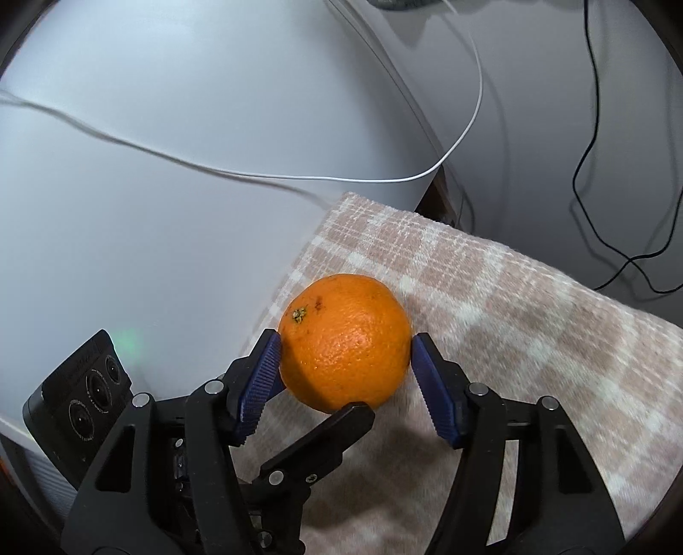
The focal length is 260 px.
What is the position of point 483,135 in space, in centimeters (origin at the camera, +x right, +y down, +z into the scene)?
(17.2, -16.5, 25.8)

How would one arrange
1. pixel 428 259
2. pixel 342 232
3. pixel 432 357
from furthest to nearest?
1. pixel 342 232
2. pixel 428 259
3. pixel 432 357

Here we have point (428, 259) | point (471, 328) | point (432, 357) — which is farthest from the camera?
point (428, 259)

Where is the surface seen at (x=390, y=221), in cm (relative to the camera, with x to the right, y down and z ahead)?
(3.6, -3.7, 19.8)

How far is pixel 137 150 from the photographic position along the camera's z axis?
0.440 feet

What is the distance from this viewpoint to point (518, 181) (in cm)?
28.4

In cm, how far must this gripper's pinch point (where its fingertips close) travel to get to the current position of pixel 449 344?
5.9

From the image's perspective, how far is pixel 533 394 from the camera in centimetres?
9.3

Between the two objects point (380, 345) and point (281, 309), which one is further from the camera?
point (281, 309)

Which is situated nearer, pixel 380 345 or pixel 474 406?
pixel 474 406

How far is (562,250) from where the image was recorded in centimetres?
31.7

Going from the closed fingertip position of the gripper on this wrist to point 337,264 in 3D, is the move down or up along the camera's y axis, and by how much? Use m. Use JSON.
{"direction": "up", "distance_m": 0.041}

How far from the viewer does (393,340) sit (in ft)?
0.365

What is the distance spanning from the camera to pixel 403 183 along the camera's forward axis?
1.032ft

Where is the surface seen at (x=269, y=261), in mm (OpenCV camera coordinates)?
(-70, -8, 240)

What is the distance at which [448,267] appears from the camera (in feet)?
0.508

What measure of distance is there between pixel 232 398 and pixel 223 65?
226mm

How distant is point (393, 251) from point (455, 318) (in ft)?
0.223

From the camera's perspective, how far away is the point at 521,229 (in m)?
0.364

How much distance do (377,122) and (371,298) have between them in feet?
0.746

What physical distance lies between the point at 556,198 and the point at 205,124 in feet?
1.305

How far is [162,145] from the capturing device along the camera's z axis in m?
0.146

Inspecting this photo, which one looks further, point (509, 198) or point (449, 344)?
point (509, 198)

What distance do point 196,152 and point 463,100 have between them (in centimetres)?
27.6

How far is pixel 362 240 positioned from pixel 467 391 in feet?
0.498

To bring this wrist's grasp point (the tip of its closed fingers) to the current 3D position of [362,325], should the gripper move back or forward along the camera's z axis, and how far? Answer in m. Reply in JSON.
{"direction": "back", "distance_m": 0.019}

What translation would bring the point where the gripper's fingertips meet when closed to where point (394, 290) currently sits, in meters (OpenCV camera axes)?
(0.033, -0.023, 0.042)
